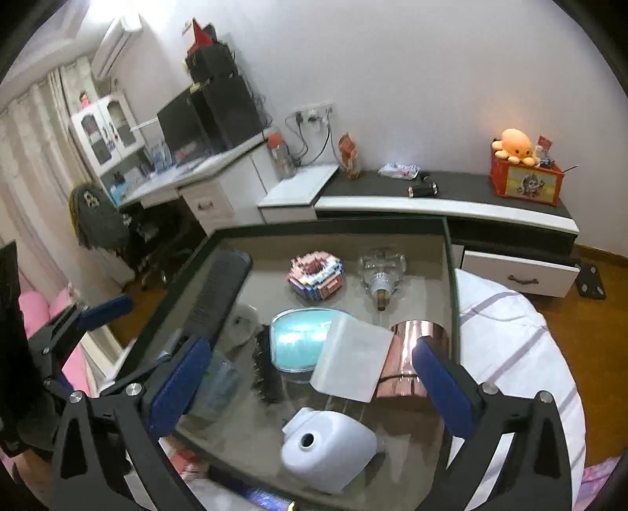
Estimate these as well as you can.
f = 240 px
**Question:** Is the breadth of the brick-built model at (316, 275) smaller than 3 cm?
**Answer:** No

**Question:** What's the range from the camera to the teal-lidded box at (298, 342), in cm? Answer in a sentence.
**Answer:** Measured from the camera, the teal-lidded box at (298, 342) is 17.5 cm away.

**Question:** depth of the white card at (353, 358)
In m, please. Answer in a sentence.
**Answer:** Relative to the camera, the white card at (353, 358) sits at a depth of 0.144 m.

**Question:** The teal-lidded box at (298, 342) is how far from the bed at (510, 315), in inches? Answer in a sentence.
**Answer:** Measured in 3D, the distance from the bed at (510, 315) to the teal-lidded box at (298, 342) is 7.5 in.

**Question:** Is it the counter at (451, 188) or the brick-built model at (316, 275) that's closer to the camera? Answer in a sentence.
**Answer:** Checking the counter at (451, 188) against the brick-built model at (316, 275), the one with less depth is the brick-built model.

